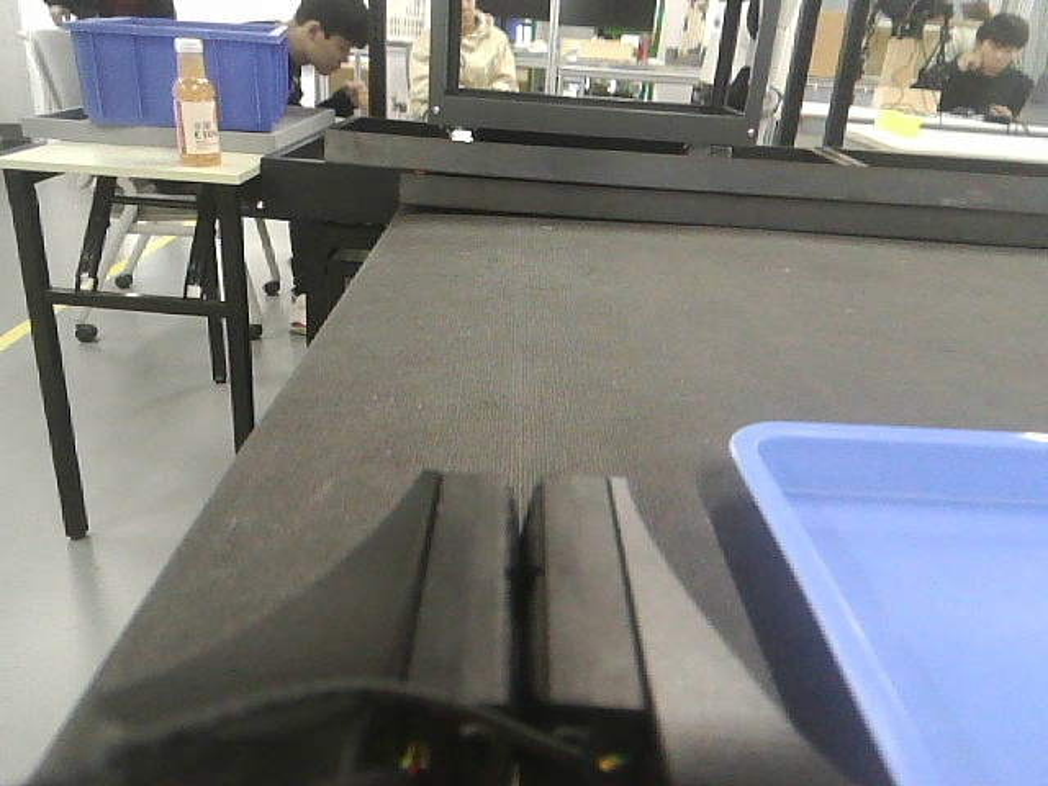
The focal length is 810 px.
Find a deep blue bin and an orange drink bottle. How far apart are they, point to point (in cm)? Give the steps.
Deep blue bin: pixel (172, 74), depth ≈ 131.0 cm
Orange drink bottle: pixel (198, 102), depth ≈ 124.5 cm
Offset in the image plane ≈ 9.3 cm
Depth offset = 131.0 − 124.5 = 6.5 cm
Total distance = √(offset in the image plane² + depth offset²) = √(9.3² + 6.5²) = 11.3 cm
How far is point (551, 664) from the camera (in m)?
0.076
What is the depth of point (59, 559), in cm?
154.3
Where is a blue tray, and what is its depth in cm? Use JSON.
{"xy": [917, 573], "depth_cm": 37.3}
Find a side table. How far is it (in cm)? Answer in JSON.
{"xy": [133, 161], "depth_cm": 129.3}
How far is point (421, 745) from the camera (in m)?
0.065
